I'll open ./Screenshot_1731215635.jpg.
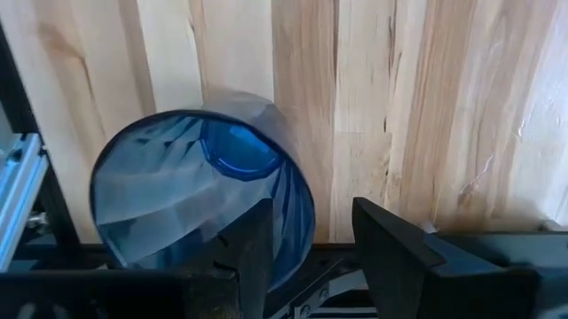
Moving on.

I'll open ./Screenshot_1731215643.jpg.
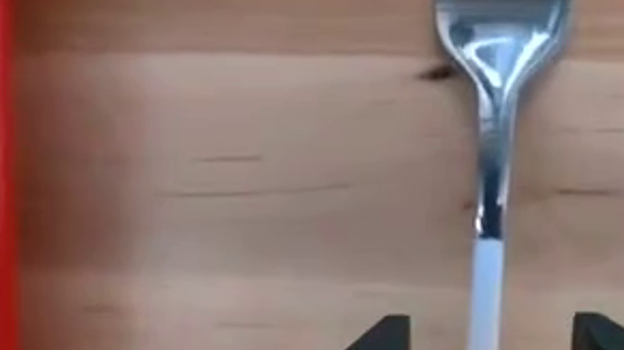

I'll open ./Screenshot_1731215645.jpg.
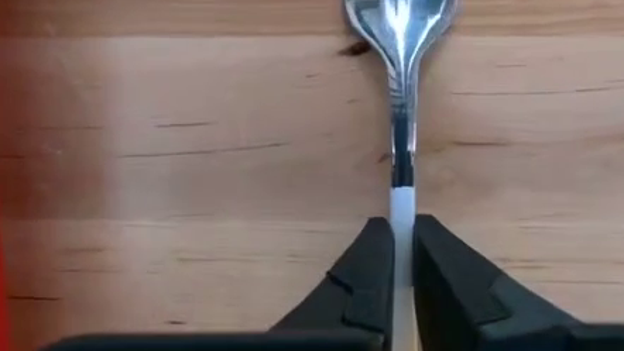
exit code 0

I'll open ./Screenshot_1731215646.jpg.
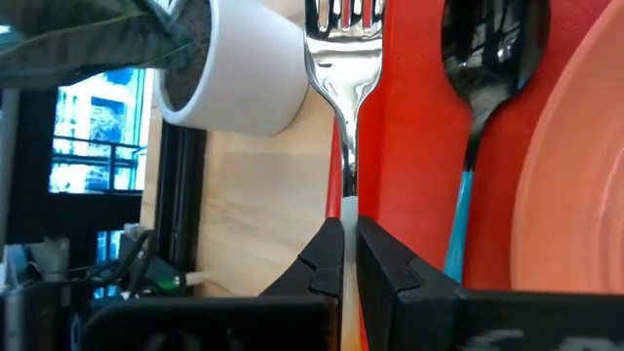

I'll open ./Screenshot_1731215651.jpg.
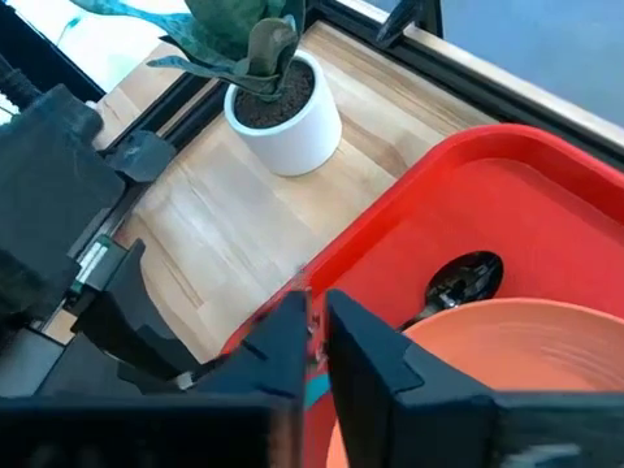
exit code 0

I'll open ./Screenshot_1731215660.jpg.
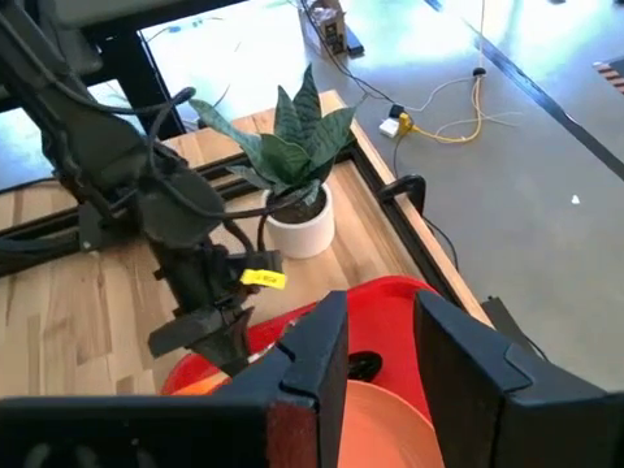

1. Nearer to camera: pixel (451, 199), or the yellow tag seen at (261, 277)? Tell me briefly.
I'd say the yellow tag seen at (261, 277).
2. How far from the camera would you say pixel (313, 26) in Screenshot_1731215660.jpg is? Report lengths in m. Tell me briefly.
It's about 2.266 meters away.
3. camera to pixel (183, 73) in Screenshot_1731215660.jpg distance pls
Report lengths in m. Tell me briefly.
The depth is 2.379 meters.
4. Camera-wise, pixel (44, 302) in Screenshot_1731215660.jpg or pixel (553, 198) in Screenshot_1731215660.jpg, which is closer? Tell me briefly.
That's pixel (44, 302) in Screenshot_1731215660.jpg.
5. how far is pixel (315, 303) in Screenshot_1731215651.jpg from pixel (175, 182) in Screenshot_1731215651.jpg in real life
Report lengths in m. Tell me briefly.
Looks like 0.222 meters.
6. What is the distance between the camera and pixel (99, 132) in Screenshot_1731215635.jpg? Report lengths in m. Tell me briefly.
0.224 meters from the camera.
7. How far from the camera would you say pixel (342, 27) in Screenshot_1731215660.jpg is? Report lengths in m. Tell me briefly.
Roughly 2.253 meters.
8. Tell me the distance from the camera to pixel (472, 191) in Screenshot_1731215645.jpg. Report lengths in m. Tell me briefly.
It's about 0.105 meters away.
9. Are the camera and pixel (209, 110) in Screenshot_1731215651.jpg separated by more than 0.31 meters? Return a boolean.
True
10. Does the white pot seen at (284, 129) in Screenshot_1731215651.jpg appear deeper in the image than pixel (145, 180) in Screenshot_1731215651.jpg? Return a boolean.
True
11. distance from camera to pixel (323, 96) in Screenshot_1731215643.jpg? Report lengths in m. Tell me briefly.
It's about 0.140 meters away.
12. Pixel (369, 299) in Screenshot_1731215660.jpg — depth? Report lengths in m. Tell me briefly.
0.546 meters from the camera.
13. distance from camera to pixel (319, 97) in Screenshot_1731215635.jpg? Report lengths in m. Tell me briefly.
That's 0.209 meters.
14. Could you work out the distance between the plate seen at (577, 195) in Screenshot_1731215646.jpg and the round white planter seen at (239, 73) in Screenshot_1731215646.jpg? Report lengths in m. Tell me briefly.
It comes to 0.175 meters.
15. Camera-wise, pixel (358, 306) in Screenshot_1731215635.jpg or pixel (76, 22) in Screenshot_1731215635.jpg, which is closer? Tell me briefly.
Closer: pixel (76, 22) in Screenshot_1731215635.jpg
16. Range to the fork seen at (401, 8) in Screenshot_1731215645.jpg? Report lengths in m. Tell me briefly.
0.095 meters, roughly.
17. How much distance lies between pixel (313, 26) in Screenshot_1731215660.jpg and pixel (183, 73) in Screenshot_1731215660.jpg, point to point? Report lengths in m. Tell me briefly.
Close to 0.761 meters.
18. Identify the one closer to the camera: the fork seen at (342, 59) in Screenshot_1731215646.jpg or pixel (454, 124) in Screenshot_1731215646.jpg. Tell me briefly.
That would be the fork seen at (342, 59) in Screenshot_1731215646.jpg.
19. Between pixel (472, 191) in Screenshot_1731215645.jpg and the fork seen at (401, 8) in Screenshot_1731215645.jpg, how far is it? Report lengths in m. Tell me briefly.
Just about 0.045 meters.
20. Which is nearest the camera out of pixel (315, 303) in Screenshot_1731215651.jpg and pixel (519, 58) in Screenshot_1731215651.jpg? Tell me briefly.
The closer one is pixel (315, 303) in Screenshot_1731215651.jpg.
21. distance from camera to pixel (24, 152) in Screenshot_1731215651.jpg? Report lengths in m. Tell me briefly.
The camera is 0.109 meters from pixel (24, 152) in Screenshot_1731215651.jpg.
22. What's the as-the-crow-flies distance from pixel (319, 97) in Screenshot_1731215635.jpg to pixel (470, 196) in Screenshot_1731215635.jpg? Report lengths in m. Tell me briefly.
About 0.150 meters, straight-line.
